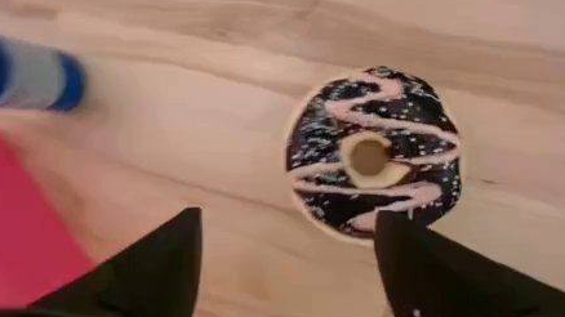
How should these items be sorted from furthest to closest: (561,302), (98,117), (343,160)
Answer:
(98,117) > (343,160) > (561,302)

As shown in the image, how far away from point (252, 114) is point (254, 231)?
0.06 metres

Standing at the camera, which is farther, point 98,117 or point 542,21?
point 98,117

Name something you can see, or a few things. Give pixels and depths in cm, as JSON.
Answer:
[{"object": "chocolate donut", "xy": [373, 156], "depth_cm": 18.5}]

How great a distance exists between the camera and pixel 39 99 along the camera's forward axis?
197mm

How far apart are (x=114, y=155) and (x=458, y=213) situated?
0.19 m

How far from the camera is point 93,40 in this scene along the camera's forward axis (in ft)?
0.75

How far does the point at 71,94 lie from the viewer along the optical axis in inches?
8.62

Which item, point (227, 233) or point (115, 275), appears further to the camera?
point (227, 233)

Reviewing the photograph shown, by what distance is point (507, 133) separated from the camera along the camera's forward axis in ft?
0.69

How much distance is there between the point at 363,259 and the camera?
221mm

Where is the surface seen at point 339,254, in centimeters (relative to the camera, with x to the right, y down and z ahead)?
(2.9, 5.0, 22.2)

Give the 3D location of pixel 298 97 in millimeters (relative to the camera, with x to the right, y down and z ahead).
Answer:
(8, -32, 219)

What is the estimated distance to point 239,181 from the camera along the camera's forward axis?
8.89 inches

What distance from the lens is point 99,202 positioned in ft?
0.78

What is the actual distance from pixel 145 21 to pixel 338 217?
0.486ft

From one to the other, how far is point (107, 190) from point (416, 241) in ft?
0.64

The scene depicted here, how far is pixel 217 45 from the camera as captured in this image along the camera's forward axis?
222 millimetres
